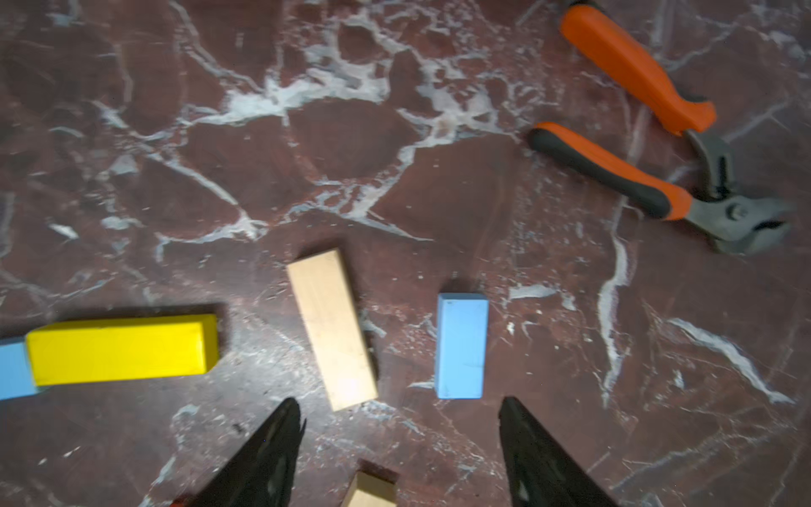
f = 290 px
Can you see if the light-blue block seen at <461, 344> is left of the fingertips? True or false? false
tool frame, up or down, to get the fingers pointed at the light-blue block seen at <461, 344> down
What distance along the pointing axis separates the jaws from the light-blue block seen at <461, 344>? 72 millimetres
